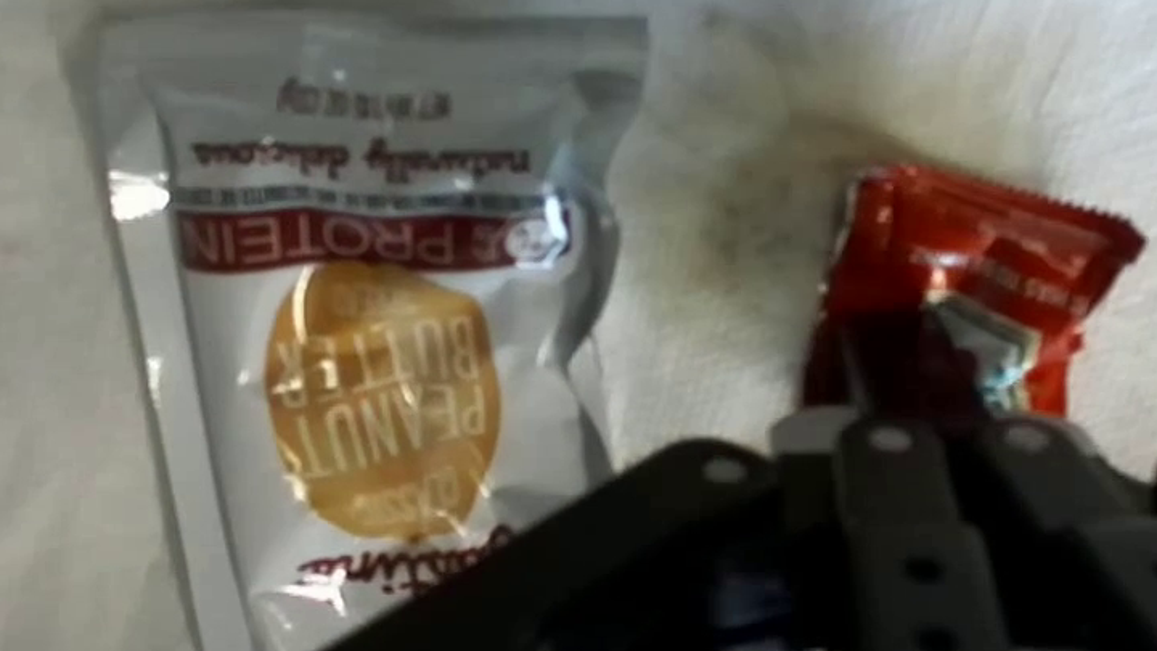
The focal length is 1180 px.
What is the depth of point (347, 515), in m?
0.17
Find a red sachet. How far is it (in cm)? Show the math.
Location: (979, 257)
Opposite edges: (828, 276), (1080, 336)
Span in the image = sqrt((1080 - 828)^2 + (336 - 276)^2) = 259 px
Actual span ≈ 3.5 cm
Depth = focal length * actual span / span in the image = 1180 * 3.5 / 259 = 15.9 cm
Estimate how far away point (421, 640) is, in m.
0.10
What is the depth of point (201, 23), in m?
0.15
